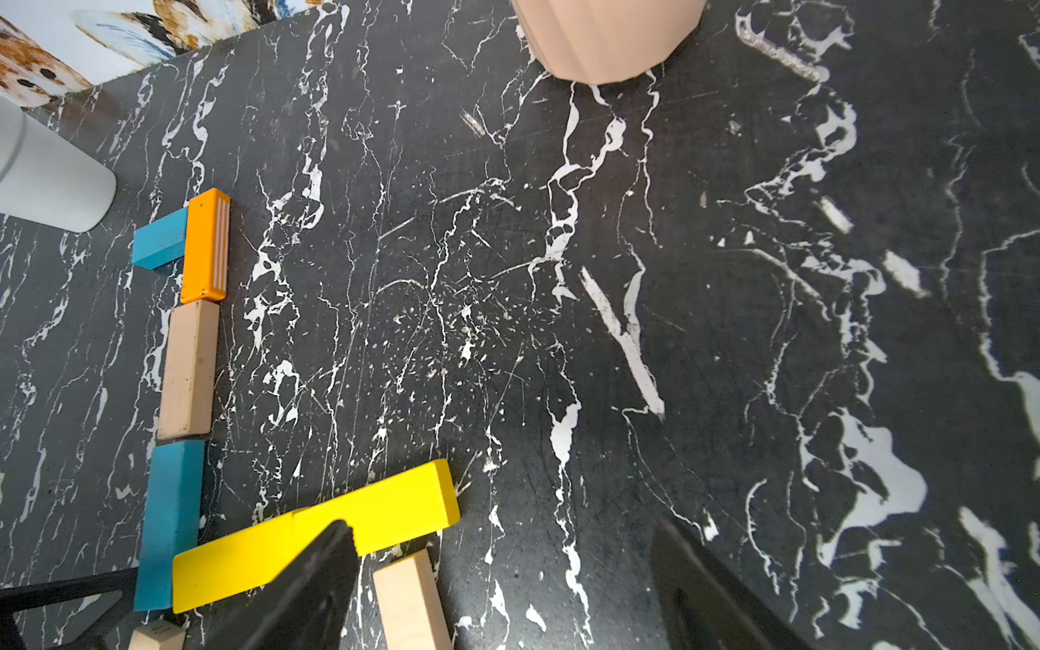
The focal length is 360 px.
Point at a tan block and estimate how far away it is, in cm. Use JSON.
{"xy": [406, 585], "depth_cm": 17.7}
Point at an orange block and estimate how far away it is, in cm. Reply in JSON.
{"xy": [211, 206], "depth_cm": 28.7}
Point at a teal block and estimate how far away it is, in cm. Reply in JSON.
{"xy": [175, 475], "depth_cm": 23.2}
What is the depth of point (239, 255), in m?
0.287
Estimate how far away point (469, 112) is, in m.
0.254
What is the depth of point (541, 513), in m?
0.179
